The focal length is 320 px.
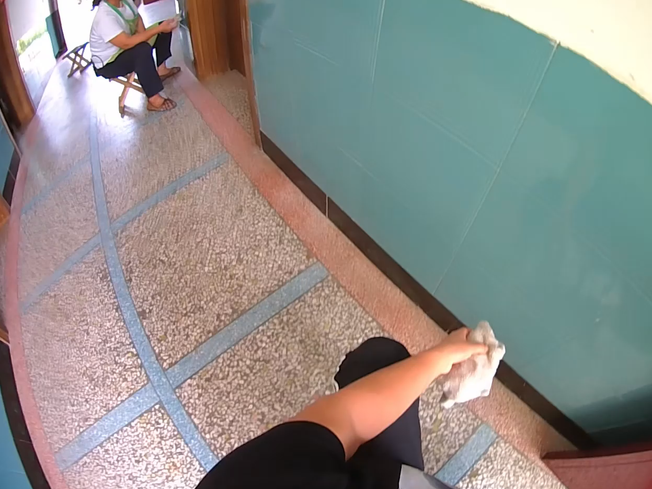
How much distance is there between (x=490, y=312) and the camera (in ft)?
2.661

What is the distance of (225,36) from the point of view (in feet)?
5.543

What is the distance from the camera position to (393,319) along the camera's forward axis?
0.981 metres

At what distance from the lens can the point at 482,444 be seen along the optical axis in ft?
2.372

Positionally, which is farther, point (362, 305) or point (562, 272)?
point (362, 305)

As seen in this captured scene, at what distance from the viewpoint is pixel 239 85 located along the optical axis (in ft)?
5.882

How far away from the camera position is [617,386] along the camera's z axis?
0.586 metres

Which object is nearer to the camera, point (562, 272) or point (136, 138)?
point (562, 272)

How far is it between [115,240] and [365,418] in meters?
1.304

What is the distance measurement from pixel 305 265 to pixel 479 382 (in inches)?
28.73

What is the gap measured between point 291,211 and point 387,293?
48.1 cm

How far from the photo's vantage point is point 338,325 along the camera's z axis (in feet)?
3.240

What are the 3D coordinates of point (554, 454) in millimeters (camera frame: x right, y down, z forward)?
(654, 678, 645)

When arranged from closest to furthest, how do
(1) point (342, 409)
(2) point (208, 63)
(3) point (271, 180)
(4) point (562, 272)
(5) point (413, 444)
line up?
1. (1) point (342, 409)
2. (5) point (413, 444)
3. (4) point (562, 272)
4. (3) point (271, 180)
5. (2) point (208, 63)

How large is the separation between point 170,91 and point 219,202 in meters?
1.203

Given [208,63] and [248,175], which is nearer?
[248,175]

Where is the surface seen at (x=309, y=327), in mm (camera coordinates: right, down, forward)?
(-58, 259, 988)

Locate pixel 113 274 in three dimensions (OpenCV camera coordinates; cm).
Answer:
(-88.4, 12.8, 110.3)

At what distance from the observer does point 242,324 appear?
994mm

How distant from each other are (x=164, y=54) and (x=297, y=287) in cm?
199.7

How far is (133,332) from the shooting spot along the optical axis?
3.224 ft

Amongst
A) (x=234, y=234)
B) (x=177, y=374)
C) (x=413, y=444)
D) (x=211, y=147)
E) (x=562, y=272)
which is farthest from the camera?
(x=211, y=147)

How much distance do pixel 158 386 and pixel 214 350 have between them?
25.0cm
